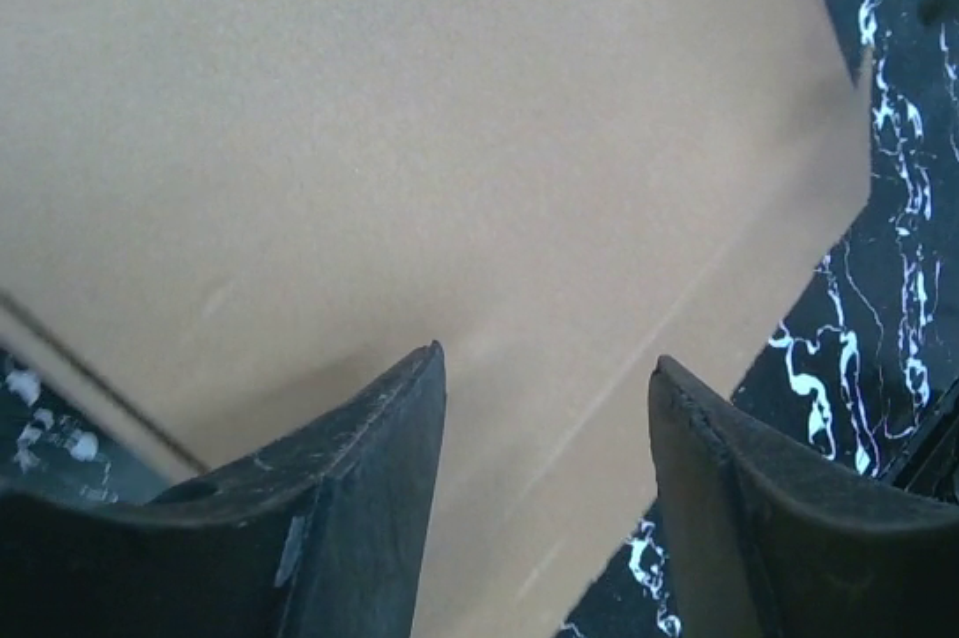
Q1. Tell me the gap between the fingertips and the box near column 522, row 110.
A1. Approx. 74 millimeters

